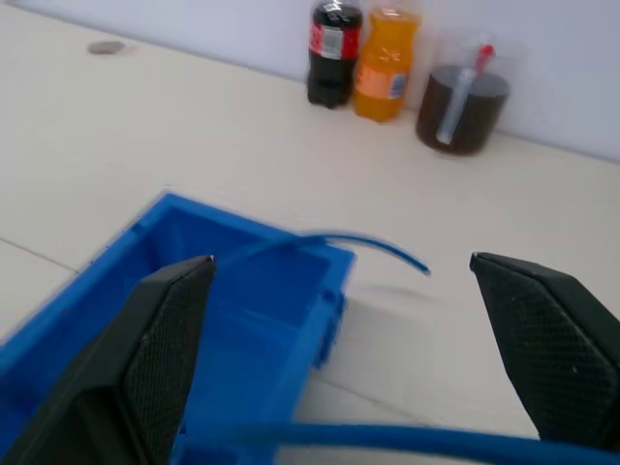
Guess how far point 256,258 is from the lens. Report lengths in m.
It's roughly 0.23 metres from the lens.
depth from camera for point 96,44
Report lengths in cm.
That's 62 centimetres.
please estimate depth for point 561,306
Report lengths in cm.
It's 7 centimetres away.
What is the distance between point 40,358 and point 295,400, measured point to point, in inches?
Just about 4 inches.
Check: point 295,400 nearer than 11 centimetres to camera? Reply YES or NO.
NO
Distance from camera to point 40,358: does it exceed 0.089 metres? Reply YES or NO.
YES
